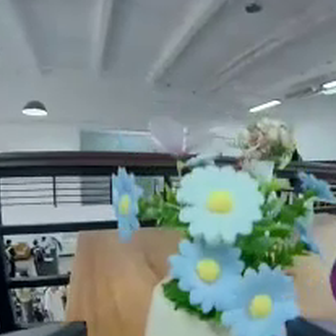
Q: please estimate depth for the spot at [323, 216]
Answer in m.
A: About 0.902 m.
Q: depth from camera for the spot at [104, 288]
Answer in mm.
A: That's 327 mm.
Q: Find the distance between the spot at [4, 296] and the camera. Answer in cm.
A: The camera is 64.8 cm from the spot at [4, 296].
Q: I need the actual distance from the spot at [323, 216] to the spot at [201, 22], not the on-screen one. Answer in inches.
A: Looks like 143.8 in.
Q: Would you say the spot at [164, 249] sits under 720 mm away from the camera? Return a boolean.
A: true
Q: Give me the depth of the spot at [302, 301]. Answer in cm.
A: About 27.2 cm from the camera.
